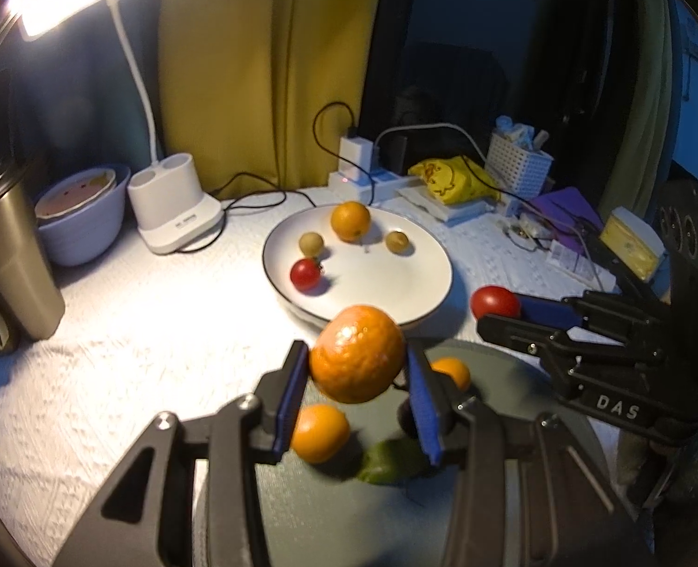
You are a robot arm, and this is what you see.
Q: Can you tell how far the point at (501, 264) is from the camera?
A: ~32.4 cm
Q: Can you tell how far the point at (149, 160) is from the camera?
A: ~25.7 cm
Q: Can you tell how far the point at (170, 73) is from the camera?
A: ~20.8 cm
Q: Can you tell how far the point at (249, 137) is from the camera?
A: ~31.8 cm
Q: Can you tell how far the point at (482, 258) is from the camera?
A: ~32.6 cm
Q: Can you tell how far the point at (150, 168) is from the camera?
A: ~26.2 cm
